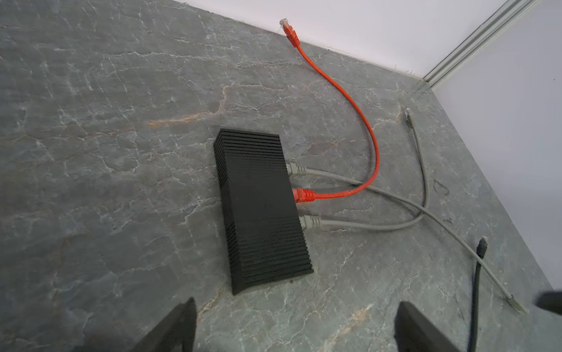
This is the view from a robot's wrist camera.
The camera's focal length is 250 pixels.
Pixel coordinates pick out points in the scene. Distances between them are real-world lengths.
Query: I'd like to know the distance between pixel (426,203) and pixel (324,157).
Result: ~0.198 m
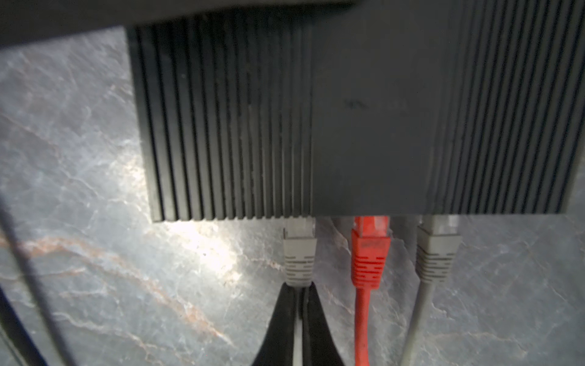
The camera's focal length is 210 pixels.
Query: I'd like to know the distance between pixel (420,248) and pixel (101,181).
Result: ~0.140 m
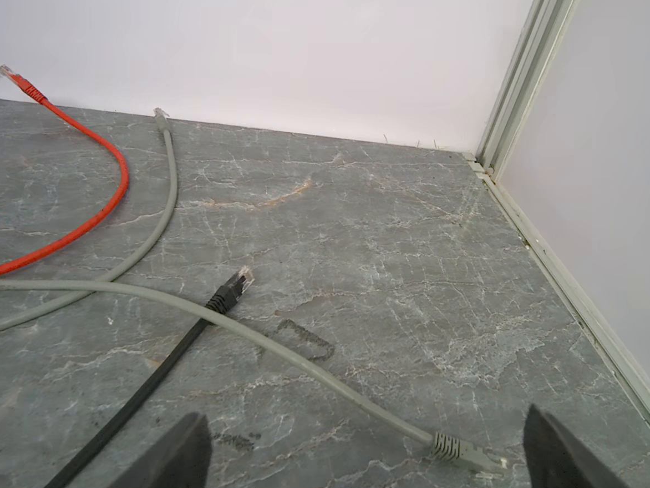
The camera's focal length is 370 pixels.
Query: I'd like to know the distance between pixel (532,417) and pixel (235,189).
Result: ~0.325 m
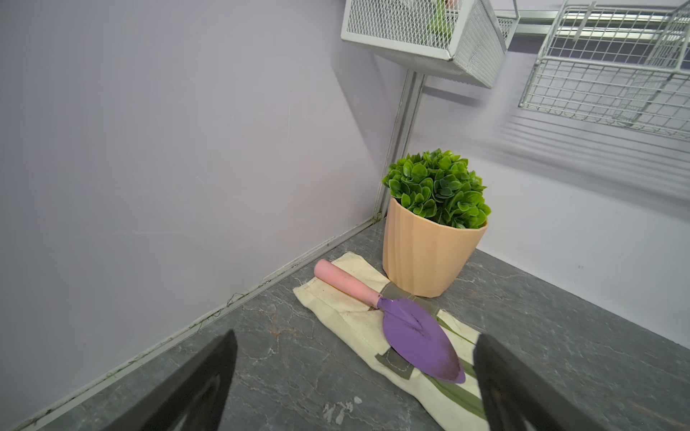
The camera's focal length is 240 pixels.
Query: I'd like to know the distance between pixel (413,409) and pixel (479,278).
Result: ~0.270 m
